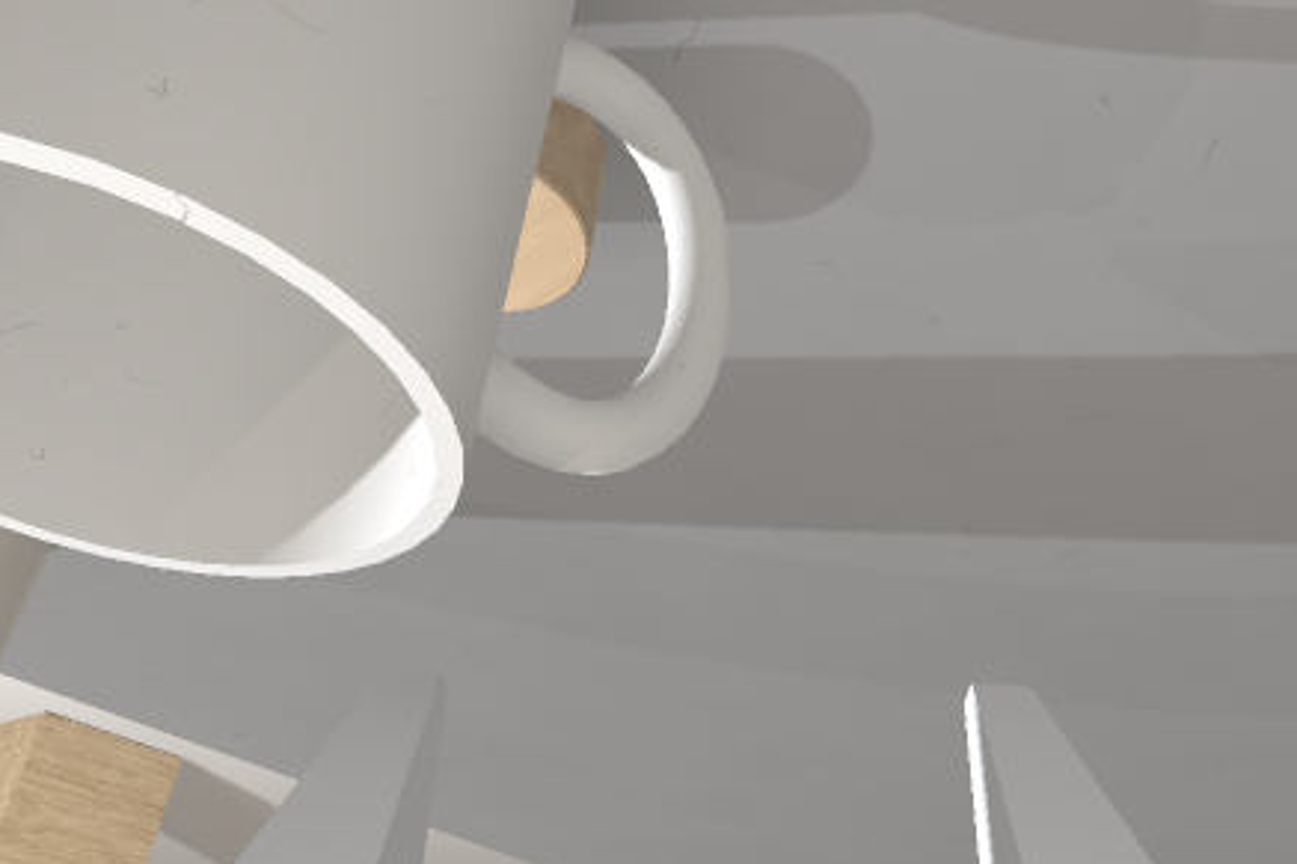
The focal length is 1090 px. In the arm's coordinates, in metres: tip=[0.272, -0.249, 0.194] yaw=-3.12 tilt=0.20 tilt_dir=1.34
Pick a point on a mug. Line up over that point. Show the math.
Mug: at (324, 167)
Where the gripper would land: (757, 53)
Gap right in the picture ≈ -0.036 m
Gap up in the picture ≈ 0.060 m, ignoring height (the point only appears below the landing spot because of the viewpoint)
Picture right, in the arm's axes = (cos(yaw), sin(yaw)) = (cos(-3.12), sin(-3.12)) = (-1.000, -0.022)
Picture up, in the arm's axes = (-sin(yaw), cos(yaw)) = (0.022, -1.000)
Move = gap right * picture right + gap up * picture up = -0.036 * (-1.000, -0.022) + 0.060 * (0.022, -1.000) = (0.037, -0.059) m
New position = tip + move = (0.272, -0.249) + (0.037, -0.059) = (0.309, -0.308) m
Length of the move = sqrt(0.037^2 + (-0.059)^2) = 0.070 m
Lined up before moving (within 0.02 m)? 0.070 >= 0.02, so no
